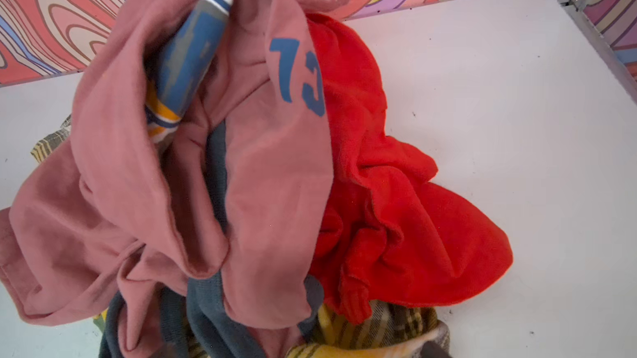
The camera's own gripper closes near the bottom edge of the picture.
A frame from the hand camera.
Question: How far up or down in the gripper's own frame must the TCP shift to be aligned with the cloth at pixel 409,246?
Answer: Down 1.1 inches

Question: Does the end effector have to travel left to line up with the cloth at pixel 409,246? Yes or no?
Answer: No

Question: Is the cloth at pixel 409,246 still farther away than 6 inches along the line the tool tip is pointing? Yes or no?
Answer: No

